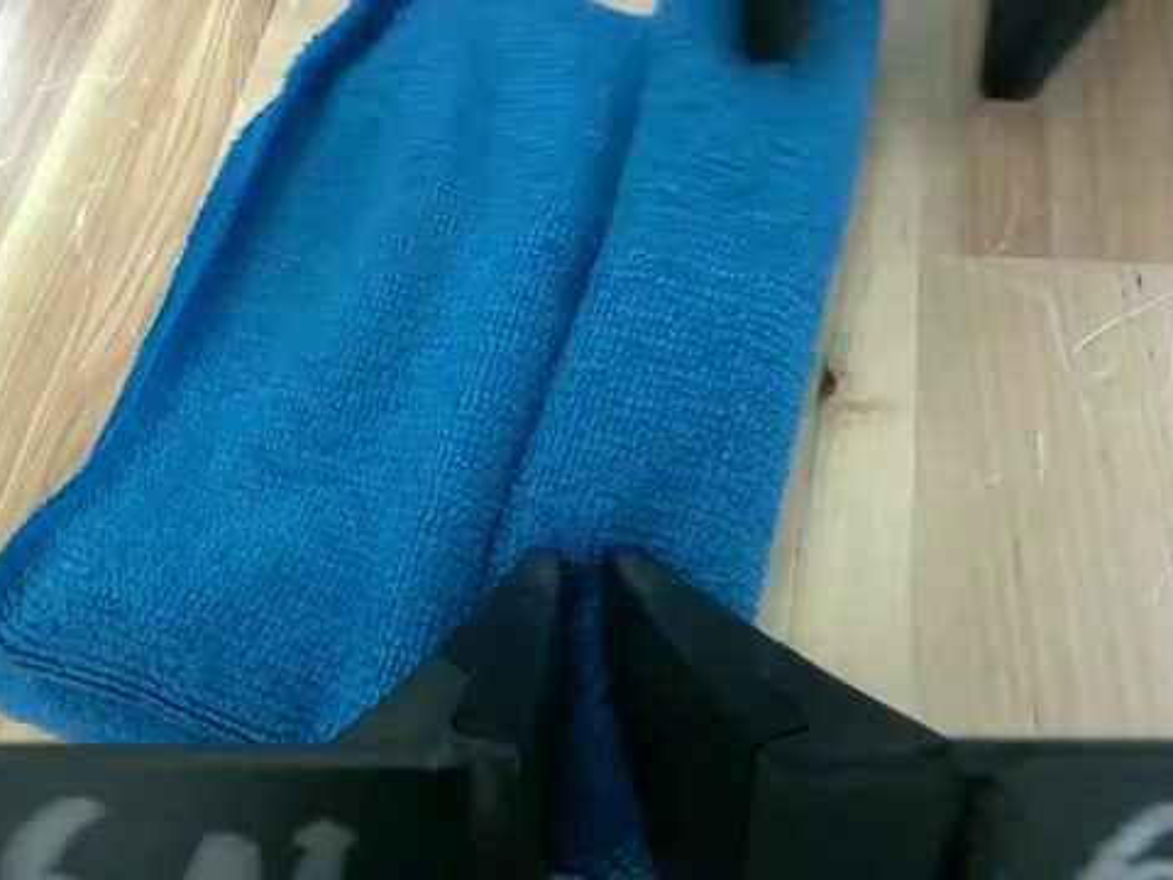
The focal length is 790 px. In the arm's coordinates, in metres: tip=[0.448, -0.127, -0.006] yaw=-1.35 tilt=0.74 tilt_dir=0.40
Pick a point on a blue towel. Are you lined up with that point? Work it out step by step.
Blue towel: at (568, 519)
Where the gripper would land, going straight down: (577, 589)
Offset right in the image ≈ 0.000 m
Offset up in the image ≈ 0.008 m
Image right, in the arm's axes = (cos(yaw), sin(yaw)) = (cos(-1.35), sin(-1.35)) = (0.219, -0.976)
Image up, in the arm's axes = (-sin(yaw), cos(yaw)) = (0.976, 0.219)
Move = offset right × image right + offset up × image up = 0.000 × (0.219, -0.976) + 0.008 × (0.976, 0.219) = (0.008, 0.002) m
New position = tip + move = (0.448, -0.127) + (0.008, 0.002) = (0.456, -0.125) m
Length of the move = √(0.008² + 0.002²) = 0.008 m
Lined up (within 0.02 m)? 0.008 < 0.02, so yes
